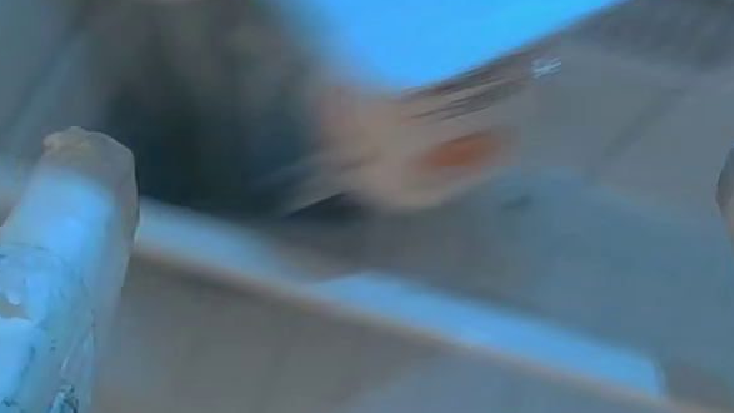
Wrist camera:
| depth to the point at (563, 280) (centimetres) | 32.1 |
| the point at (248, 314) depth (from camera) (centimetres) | 31.6 |
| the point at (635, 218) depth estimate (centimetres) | 33.2 |
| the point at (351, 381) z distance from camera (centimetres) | 30.3 |
